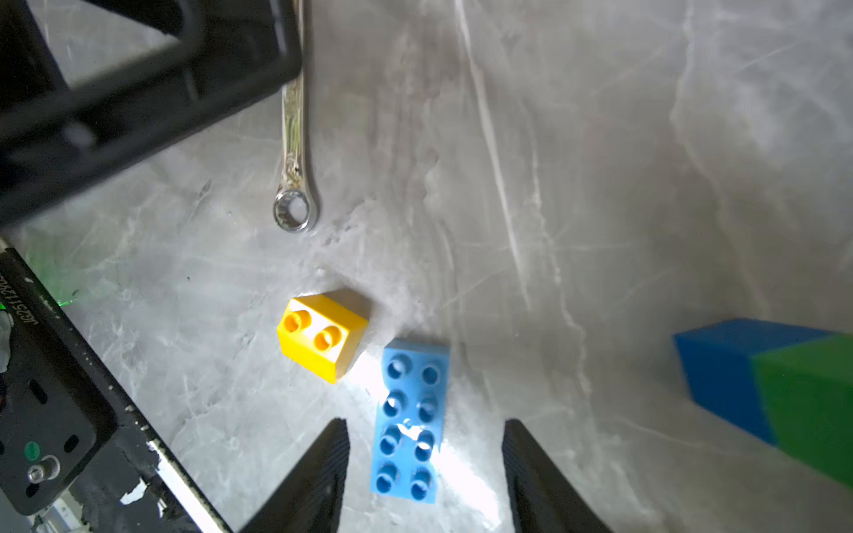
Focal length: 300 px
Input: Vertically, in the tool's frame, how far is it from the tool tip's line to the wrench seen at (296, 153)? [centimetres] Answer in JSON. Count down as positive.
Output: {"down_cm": -6.6}
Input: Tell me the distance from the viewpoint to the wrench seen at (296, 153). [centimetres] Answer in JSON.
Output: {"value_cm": 16.3}
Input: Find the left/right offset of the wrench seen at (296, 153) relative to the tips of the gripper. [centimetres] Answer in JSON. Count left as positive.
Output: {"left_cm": 7.1}
